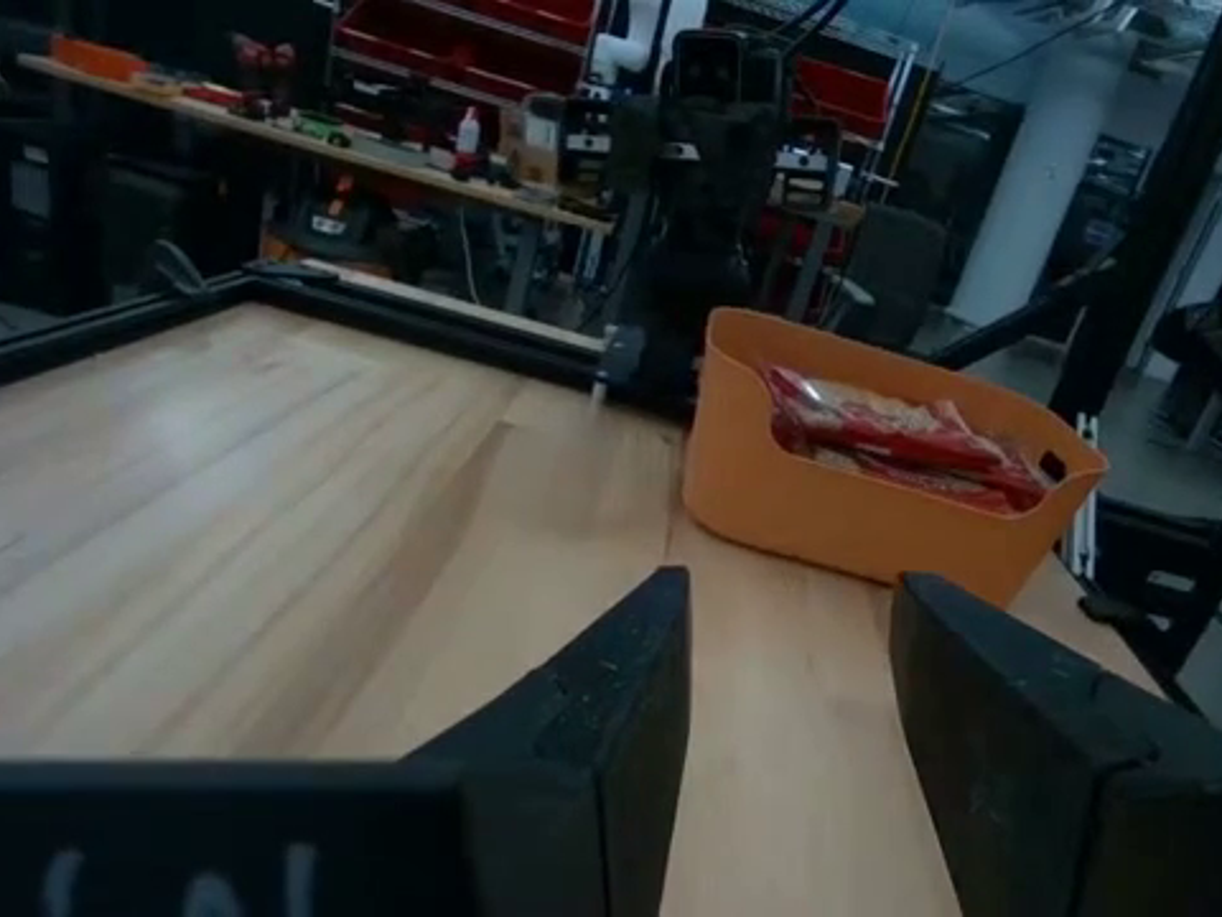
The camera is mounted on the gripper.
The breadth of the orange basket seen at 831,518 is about 246mm.
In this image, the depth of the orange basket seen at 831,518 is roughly 525mm.
